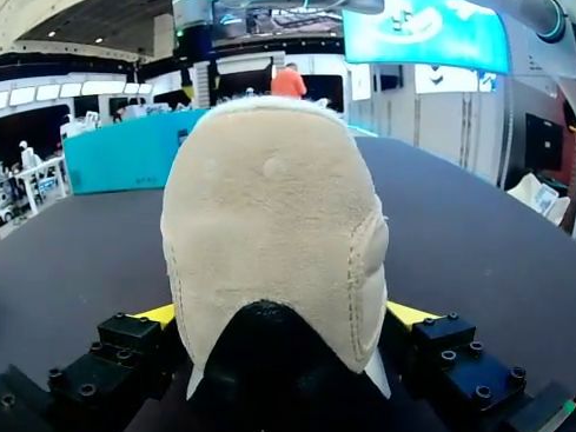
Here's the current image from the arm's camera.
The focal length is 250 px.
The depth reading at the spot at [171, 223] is 6.3 cm.
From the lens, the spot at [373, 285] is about 6.2 cm away.
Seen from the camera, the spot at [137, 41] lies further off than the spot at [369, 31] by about 401.1 cm.
